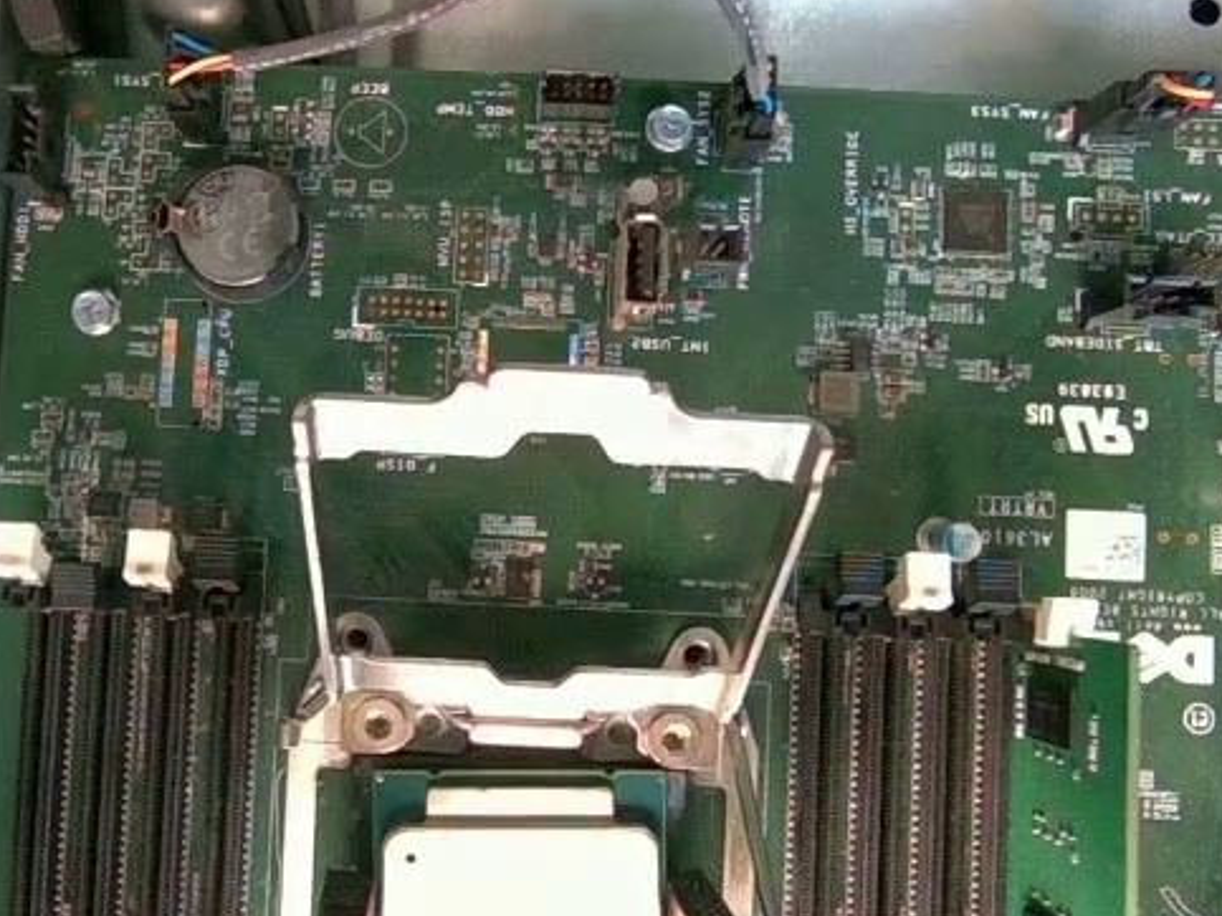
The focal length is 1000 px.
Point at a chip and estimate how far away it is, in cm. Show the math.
Location: (975, 211)
Opposite edges: (942, 221), (1008, 221)
Span in the image = 1008 - 942 = 66 px
True span ≈ 1.1 cm
Depth = focal length × true span / span in the image = 1000 × 1.1 / 66 = 16.7 cm
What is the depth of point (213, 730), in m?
0.160
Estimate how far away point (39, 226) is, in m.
0.168
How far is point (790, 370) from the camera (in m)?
0.165
